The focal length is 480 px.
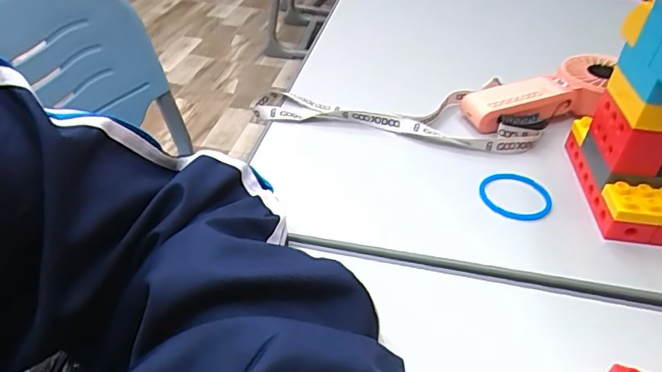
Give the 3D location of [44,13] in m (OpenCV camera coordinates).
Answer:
(-0.376, -0.227, 0.633)

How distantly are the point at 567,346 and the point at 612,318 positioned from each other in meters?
0.035

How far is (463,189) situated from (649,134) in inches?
7.06

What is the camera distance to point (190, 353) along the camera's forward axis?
0.220 m

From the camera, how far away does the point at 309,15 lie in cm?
226.1

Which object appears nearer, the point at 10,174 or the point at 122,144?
the point at 10,174

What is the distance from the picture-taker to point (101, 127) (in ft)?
0.874

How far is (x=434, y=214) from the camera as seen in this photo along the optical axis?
526 mm

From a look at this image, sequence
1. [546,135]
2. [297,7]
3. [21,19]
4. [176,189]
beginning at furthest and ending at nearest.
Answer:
1. [297,7]
2. [21,19]
3. [546,135]
4. [176,189]

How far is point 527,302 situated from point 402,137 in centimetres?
19.1

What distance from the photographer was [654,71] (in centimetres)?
31.5

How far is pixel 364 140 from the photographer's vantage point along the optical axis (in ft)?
1.552

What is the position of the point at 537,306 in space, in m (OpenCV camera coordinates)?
(0.140, 0.082, 0.327)

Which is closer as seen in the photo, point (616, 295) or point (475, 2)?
point (616, 295)

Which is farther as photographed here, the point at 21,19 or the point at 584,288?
the point at 21,19

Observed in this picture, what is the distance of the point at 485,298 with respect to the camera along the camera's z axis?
33.2cm

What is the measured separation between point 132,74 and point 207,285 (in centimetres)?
54.5

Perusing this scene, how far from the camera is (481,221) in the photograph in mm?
501

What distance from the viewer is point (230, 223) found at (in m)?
0.263

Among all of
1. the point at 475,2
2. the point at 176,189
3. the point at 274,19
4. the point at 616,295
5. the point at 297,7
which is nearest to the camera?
the point at 176,189

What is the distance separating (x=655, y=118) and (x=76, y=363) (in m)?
0.558

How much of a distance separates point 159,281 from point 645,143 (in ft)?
1.076

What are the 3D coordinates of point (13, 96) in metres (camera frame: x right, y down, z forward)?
(-0.158, -0.044, 0.240)
